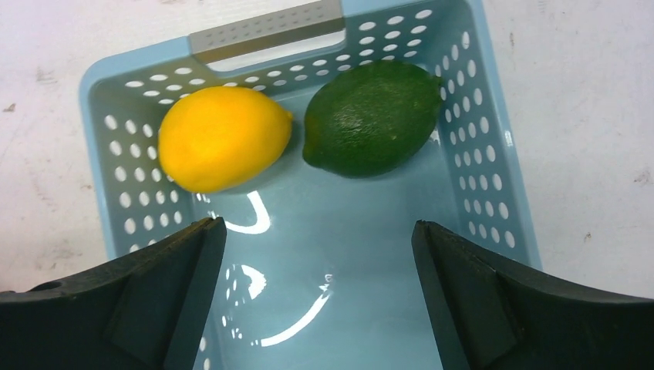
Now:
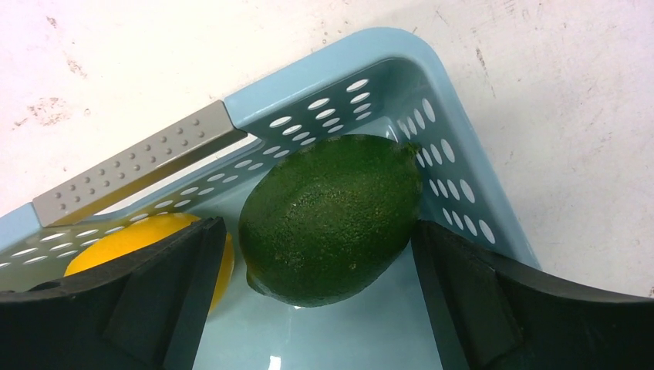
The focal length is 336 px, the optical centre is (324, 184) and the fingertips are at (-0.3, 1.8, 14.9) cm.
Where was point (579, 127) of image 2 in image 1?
[567, 107]
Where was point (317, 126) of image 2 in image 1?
[380, 47]
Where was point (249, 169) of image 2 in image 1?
[317, 74]
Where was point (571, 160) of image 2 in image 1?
[556, 129]
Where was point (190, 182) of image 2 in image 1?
[278, 64]
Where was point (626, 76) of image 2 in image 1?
[609, 79]
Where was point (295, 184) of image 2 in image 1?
[355, 87]
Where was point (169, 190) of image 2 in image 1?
[262, 66]
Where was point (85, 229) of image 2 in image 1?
[200, 76]
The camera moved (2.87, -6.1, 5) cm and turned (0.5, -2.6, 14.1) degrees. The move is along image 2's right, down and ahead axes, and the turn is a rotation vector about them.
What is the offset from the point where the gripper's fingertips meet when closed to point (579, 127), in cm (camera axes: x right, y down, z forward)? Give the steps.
Same point in image 1: (567, 107)
Lens distortion: small
With the camera's turn undone = (567, 107) rotated by (-0.5, 2.6, -14.1) degrees = (563, 47)
Shift in y = 47 - 127 = -80 px
Pixels from centre = 47 - 184 = -137 px
Depth = (focal length * move down - pixels from centre * move ahead) / shift = (336 * (-6.1) - (-137) * 5) / (-80) = (-2049.6 - (-685)) / (-80) = -1364.6 / (-80) = 17.1 cm
Right of the camera ~ 13.2 cm
Down from the camera ~ -2.9 cm
From the fingertips = (right, down, depth) - fingertips = (13.2, -2.9, 17.1) - (-0.3, 1.8, 14.9) = (13.5, -4.7, 2.2) cm
Between the fingers? no
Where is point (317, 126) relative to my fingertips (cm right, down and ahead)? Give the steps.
Same point in image 1: (380, 47)
Lens distortion: small
With the camera's turn undone = (380, 47) rotated by (-0.5, 2.6, -14.1) degrees = (360, 38)
Shift in y = 38 - 126 = -88 px
Pixels from centre = 38 - 184 = -146 px
Depth = (focal length * move down - pixels from centre * move ahead) / shift = (336 * (-6.1) - (-146) * 5) / (-88) = (-2049.6 - (-730)) / (-88) = -1319.6 / (-88) = 15.0 cm
Right of the camera = (x - centre x) * depth / focal length = (317 - 324) * 15.0 / 336 = -0.3 cm
Down from the camera = (y - centre y) * depth / focal length = (126 - 184) * 15.0 / 336 = -2.6 cm
From the fingertips = (right, down, depth) - fingertips = (-0.3, -2.6, 15.0) - (-0.3, 1.8, 14.9) = (0.0, -4.4, 0.1) cm
Between the fingers? no
